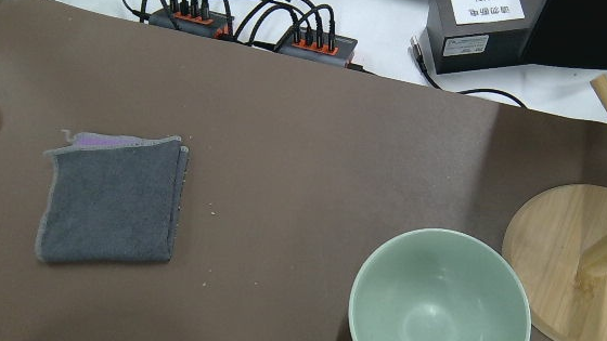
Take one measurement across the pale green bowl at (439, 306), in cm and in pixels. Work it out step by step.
Actual size ~ 13.3 cm
Opposite edges: (349, 318), (530, 318)
Size in the image = 530 - 349 = 181 px
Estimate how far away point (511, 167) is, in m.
0.48
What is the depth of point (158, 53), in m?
0.54
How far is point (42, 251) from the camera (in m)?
0.45
